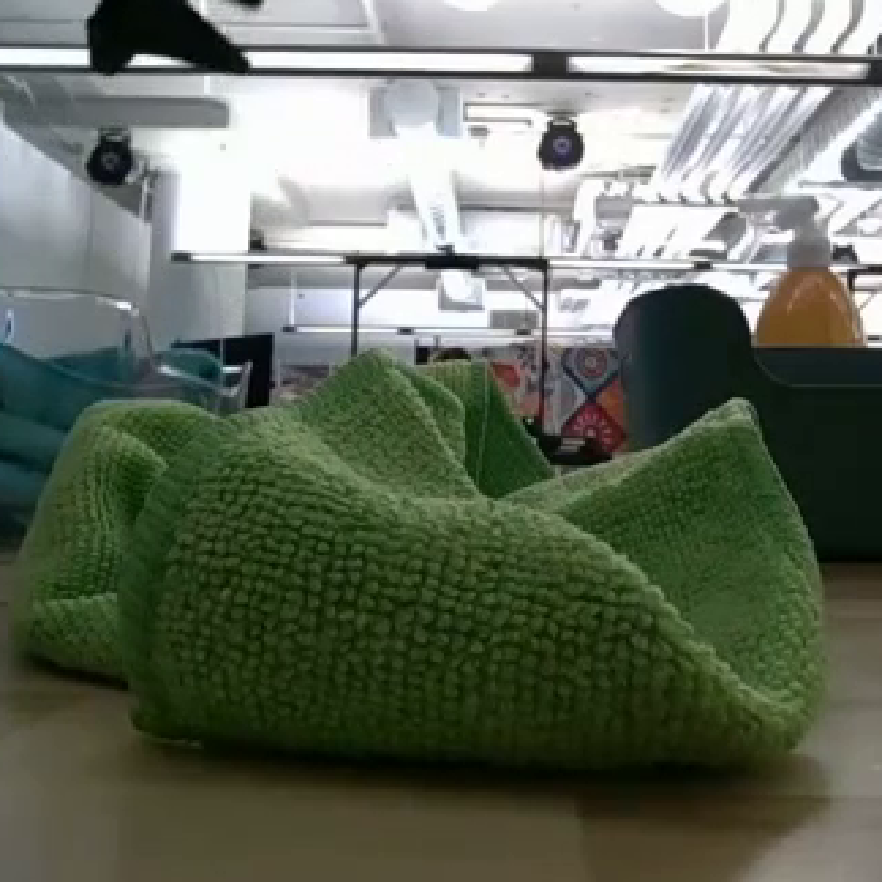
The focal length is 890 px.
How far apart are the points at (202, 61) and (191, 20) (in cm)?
2.9
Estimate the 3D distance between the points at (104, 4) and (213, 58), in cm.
7.0
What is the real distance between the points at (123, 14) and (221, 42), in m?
0.058
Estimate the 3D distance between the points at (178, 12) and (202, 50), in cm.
3.2
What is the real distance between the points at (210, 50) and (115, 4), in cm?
6.2
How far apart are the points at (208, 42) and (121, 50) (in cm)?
5.3
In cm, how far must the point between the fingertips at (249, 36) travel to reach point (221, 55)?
2.8
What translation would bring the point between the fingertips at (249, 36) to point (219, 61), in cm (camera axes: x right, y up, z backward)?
-2.3, -0.8, -1.6
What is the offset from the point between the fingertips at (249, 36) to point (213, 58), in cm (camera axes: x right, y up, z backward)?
-2.6, -0.6, -1.6
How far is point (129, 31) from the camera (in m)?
0.518
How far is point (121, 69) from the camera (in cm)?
56.9
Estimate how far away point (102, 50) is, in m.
0.538
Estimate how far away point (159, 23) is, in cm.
52.5
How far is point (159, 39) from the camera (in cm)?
52.1
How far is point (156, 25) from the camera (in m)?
0.524
